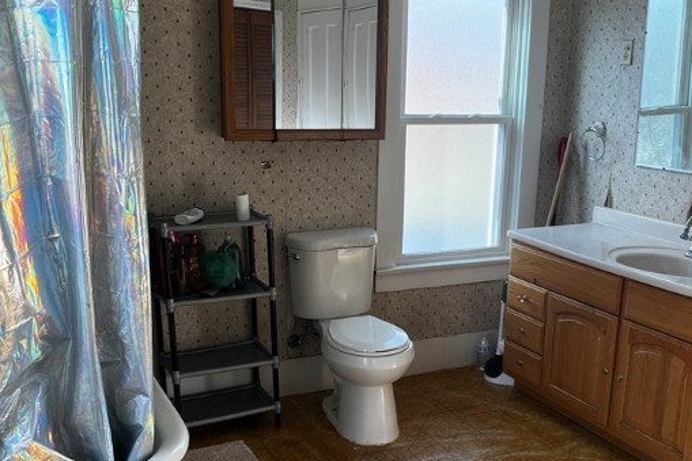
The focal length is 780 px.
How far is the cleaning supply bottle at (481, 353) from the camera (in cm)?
419.7
